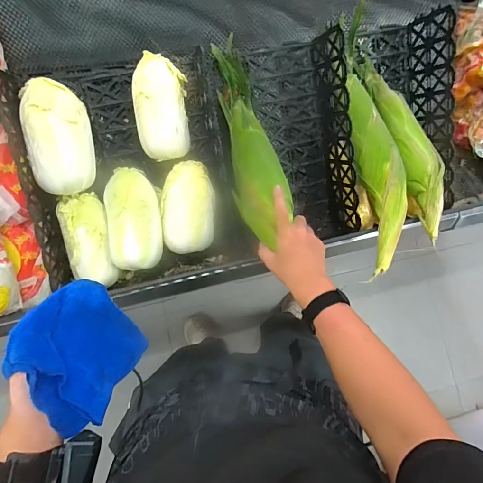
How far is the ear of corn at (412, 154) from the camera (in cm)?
64.7
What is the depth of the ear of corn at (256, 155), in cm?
61.3
